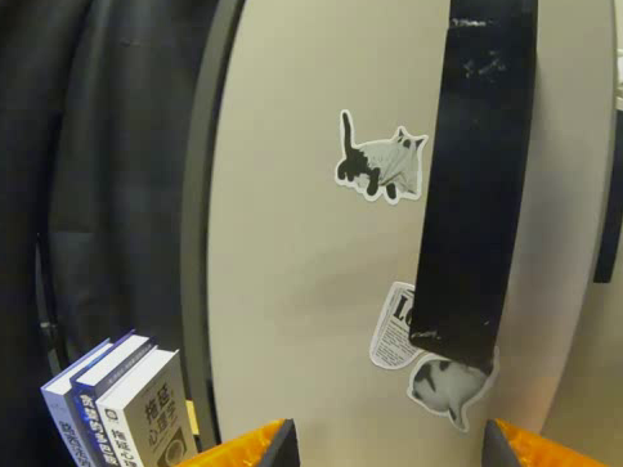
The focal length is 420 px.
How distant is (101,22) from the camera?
572 millimetres

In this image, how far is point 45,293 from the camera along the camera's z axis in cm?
61.8

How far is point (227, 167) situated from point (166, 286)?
473mm

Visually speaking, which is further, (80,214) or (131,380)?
(80,214)

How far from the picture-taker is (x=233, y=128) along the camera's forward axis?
267mm

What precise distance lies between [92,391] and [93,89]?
528 millimetres

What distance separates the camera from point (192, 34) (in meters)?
0.61

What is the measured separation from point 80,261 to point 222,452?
0.64 m

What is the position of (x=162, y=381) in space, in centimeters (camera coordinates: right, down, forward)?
(-20.3, 21.2, 48.5)

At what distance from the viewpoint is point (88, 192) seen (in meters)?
0.62

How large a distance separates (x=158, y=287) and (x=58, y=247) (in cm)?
20.1

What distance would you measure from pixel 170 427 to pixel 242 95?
49.3 centimetres

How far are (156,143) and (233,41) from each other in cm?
41.9

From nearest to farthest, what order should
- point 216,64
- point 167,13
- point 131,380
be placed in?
point 216,64 → point 131,380 → point 167,13

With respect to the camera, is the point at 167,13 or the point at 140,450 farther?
the point at 167,13

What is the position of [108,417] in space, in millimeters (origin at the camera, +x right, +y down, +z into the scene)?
(-234, 218, 371)

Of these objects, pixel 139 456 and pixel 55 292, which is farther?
pixel 55 292

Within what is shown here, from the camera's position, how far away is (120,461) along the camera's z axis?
1.285ft

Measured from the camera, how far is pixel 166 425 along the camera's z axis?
1.584 feet

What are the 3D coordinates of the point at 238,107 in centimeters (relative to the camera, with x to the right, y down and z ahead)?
(-5.1, -9.5, 26.2)

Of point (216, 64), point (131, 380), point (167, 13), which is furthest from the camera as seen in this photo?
point (167, 13)

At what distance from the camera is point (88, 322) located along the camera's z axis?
65.1 cm

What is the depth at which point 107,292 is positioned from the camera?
65.8 centimetres
